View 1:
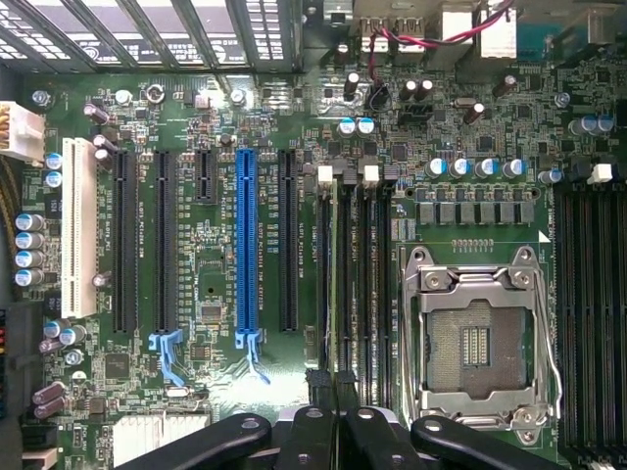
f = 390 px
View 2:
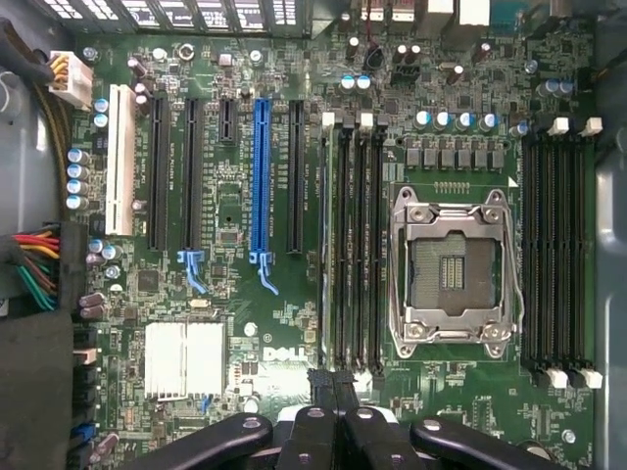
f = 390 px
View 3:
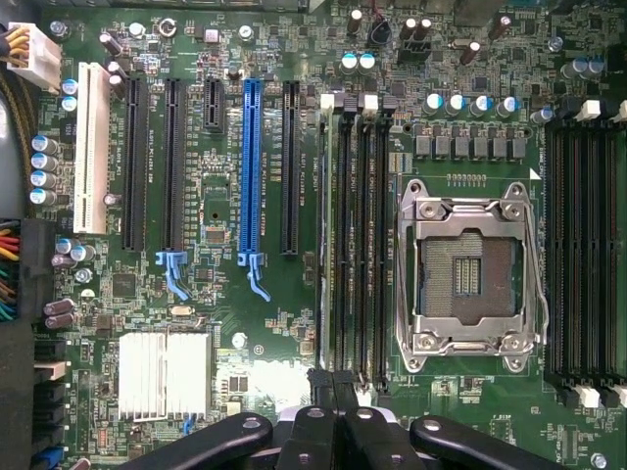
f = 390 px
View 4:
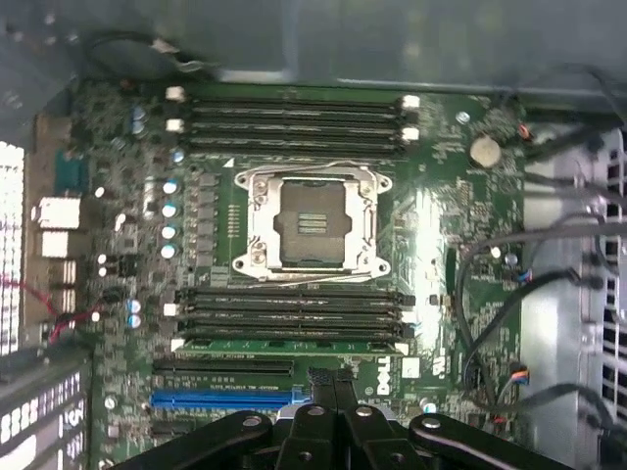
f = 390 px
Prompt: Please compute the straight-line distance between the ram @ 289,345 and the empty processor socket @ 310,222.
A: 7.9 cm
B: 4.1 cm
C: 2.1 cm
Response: A

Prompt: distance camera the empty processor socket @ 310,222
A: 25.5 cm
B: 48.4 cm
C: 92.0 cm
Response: A

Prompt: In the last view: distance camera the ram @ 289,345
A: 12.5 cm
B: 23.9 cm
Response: B

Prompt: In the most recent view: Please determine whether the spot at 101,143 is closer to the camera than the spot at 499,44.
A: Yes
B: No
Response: B

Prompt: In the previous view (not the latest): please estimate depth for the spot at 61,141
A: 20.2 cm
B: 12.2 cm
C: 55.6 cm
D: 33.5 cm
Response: A

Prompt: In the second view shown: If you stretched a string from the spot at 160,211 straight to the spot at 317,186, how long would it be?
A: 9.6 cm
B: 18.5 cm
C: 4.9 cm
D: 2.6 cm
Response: A

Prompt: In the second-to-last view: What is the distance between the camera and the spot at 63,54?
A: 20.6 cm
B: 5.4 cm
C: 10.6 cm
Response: A

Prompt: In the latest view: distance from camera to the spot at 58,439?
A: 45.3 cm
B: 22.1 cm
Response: B

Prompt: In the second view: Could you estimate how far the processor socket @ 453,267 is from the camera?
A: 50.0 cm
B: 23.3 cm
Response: B

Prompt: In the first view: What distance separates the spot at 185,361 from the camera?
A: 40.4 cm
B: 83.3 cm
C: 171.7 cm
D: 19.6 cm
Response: D

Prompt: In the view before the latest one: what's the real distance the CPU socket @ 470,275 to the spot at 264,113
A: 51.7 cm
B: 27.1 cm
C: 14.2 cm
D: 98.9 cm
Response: C

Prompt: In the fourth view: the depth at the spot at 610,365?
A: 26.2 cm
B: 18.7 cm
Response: A

